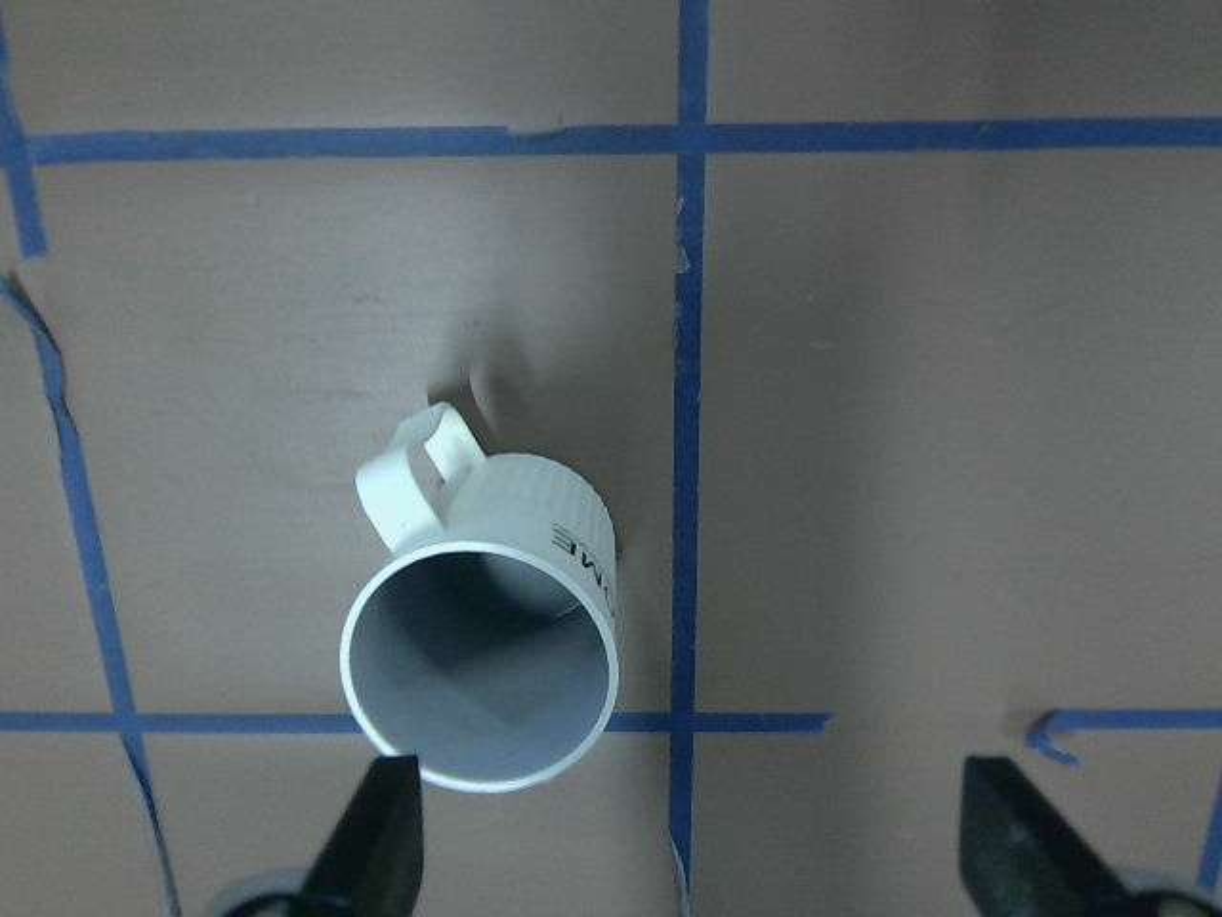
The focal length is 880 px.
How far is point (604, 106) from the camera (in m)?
0.293
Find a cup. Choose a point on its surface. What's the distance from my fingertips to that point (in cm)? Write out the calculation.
Where the fingertips would meet: at (684, 778), depth ≈ 16.0 cm
Cup: at (468, 686), depth ≈ 30.9 cm
Forward = object depth − fingertip depth = 30.9 − 16.0 = 14.9 cm
Right of the fingertips ≈ -6.5 cm
Down from the fingertips ≈ 2.2 cm
Straight-line distance = √(forward² + right² + down²) = √(14.9² + (-6.5)² + 2.2²) = 16.4 cm
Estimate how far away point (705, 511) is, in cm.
33.9
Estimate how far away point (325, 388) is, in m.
0.327
